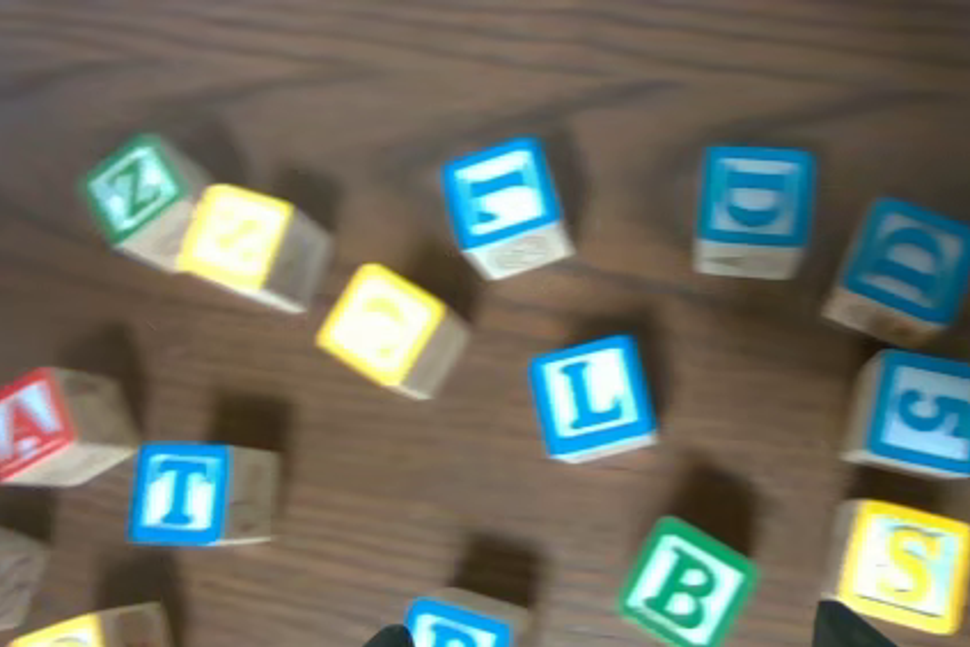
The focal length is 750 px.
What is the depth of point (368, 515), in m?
0.249
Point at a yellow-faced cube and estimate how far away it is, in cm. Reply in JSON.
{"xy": [904, 549], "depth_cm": 19.7}
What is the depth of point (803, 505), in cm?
23.2
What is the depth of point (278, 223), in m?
0.235
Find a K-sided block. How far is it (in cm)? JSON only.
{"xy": [913, 255], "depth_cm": 20.8}
